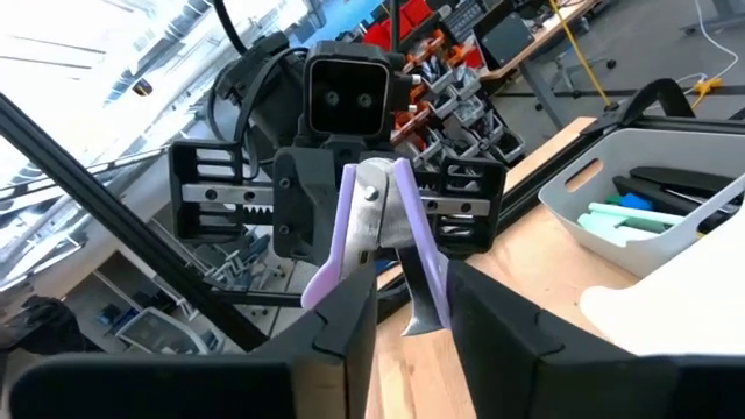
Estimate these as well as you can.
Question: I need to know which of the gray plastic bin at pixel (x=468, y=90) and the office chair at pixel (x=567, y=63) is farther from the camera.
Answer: the office chair

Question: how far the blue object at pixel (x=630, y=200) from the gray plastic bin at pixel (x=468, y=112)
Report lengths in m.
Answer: ~1.817 m

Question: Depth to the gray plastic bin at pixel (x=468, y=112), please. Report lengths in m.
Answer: ~2.148 m

